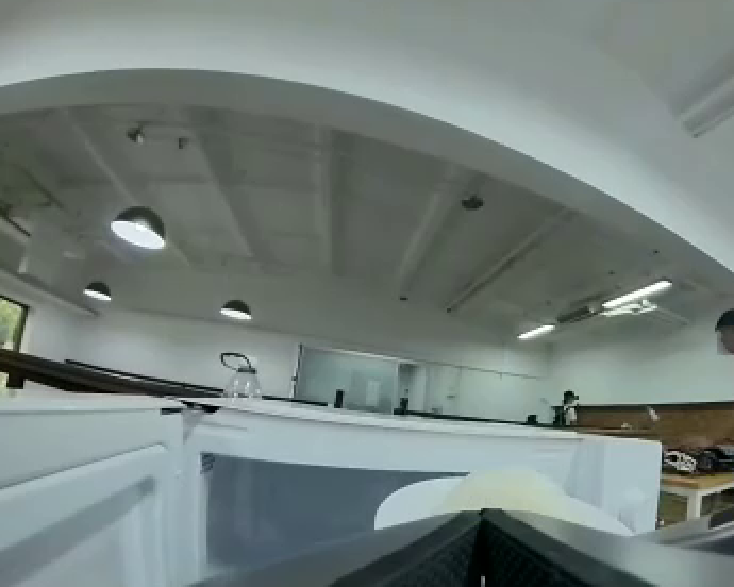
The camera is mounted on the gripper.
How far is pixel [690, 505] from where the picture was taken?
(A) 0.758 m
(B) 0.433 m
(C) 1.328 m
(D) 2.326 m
(A)
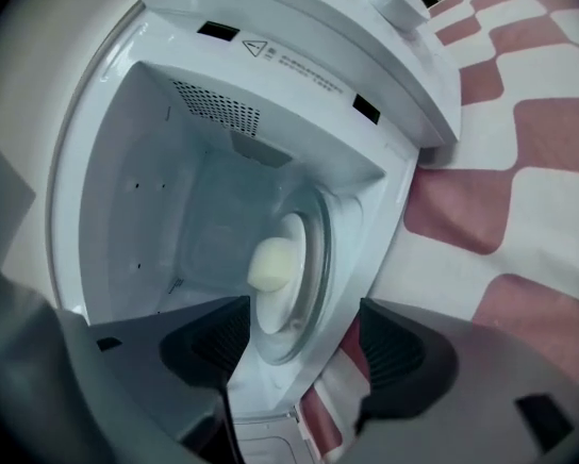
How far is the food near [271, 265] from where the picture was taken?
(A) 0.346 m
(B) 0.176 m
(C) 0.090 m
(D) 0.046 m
(B)
